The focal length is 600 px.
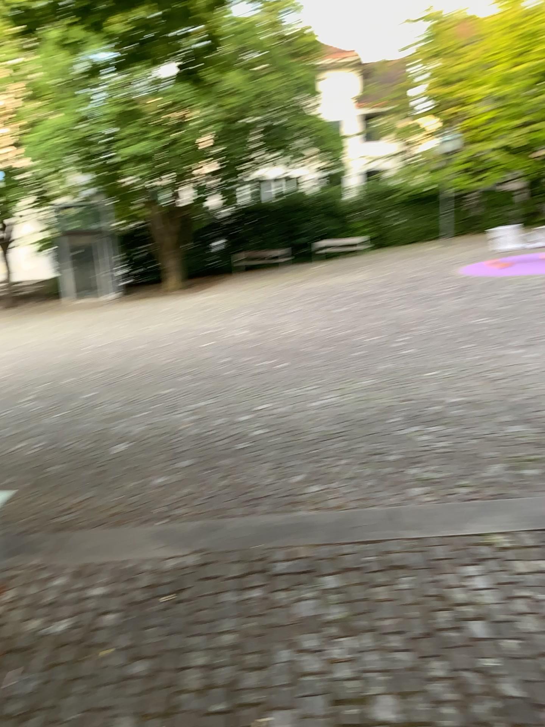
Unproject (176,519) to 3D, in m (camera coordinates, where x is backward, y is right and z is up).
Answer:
(-3.59, -0.58, -0.94)

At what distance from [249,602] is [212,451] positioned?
2.34 metres

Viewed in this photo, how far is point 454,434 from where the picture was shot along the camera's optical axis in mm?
4418

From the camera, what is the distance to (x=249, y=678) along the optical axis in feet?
6.84

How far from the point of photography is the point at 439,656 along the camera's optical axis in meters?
2.10

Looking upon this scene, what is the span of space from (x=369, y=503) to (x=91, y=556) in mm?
1566

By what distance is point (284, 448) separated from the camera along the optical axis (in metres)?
4.66

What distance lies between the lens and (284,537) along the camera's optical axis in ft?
9.88

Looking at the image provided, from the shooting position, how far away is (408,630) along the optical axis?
2.25 meters

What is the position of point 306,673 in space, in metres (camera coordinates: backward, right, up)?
(-2.08, 0.11, -1.07)

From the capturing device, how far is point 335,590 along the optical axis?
2529 mm

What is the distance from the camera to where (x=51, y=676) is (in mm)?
2189

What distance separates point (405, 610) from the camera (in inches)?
92.9

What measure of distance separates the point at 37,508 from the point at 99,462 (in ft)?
2.76

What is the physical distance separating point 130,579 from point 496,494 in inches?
79.4

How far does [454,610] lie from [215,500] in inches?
74.0

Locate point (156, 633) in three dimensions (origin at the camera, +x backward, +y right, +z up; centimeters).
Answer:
(-237, -46, -107)
